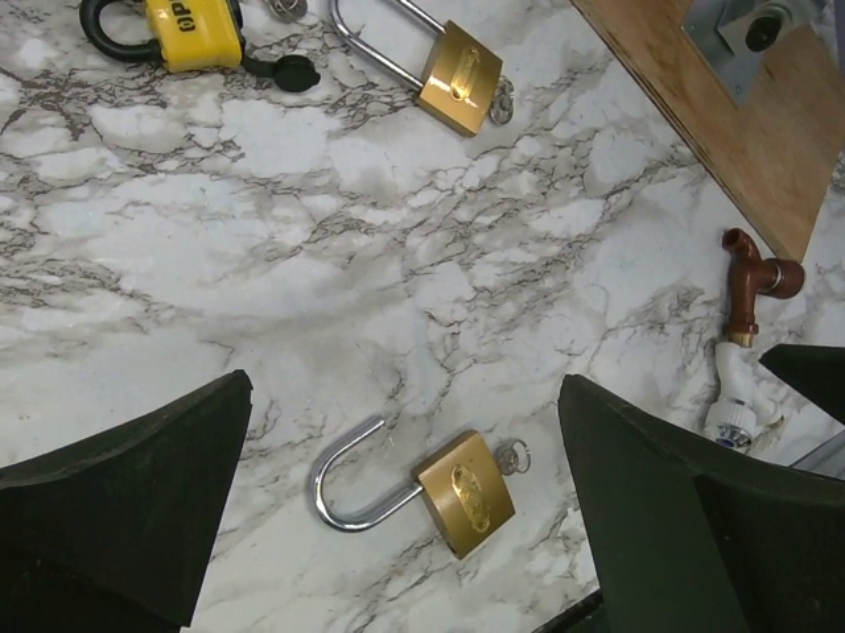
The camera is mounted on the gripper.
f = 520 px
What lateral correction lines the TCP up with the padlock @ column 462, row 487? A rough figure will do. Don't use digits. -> right twenty-nine millimetres
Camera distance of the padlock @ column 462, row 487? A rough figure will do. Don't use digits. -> three hundred twenty-three millimetres
